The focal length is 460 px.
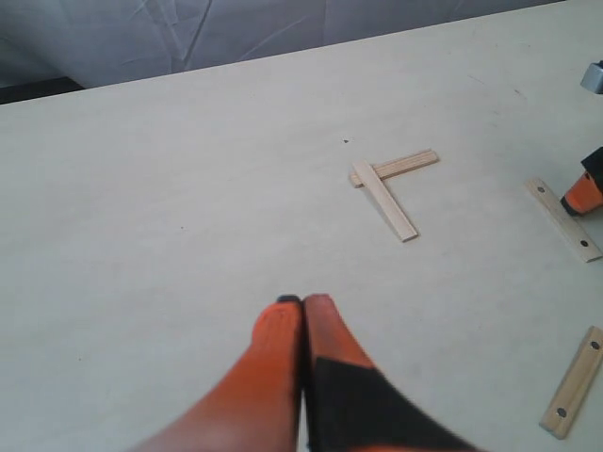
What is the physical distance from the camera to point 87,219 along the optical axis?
49.6 cm

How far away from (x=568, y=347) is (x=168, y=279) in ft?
1.23

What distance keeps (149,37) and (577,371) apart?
0.73m

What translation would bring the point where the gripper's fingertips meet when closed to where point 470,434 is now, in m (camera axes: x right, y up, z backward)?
(0.134, -0.152, -0.255)

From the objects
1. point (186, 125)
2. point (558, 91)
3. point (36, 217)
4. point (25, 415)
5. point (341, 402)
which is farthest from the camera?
point (558, 91)

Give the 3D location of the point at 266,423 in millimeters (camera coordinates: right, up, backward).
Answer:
(-5, -30, -65)

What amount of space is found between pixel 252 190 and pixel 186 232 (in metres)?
0.09

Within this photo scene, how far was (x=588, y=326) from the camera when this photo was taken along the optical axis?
1.421 feet

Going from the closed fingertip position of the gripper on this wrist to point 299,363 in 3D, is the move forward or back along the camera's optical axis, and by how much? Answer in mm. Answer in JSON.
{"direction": "back", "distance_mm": 25}

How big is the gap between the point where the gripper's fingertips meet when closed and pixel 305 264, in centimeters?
34.8

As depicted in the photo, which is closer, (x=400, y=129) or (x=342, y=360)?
(x=342, y=360)

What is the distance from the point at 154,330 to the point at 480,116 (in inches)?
18.63

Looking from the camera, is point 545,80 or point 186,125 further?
point 545,80

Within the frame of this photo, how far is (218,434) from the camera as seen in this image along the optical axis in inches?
2.42

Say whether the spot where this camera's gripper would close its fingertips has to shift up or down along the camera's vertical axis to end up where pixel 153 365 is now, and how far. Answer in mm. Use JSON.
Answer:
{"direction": "down", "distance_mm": 106}

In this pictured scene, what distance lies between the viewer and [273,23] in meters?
0.80

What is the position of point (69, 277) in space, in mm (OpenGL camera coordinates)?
(-223, -70, -453)

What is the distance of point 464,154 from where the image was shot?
0.57 meters

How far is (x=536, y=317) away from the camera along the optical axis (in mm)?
437

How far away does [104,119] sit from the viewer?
594mm

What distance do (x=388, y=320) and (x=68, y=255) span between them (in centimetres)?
32.1

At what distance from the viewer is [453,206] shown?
1.692ft

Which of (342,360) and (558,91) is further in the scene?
(558,91)

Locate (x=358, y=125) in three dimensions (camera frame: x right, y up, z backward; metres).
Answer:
(0.075, 0.102, -0.598)

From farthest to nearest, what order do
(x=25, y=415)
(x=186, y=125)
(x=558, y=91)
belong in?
(x=558, y=91)
(x=186, y=125)
(x=25, y=415)

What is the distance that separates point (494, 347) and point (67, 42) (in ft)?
2.45

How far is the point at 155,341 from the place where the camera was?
0.41m
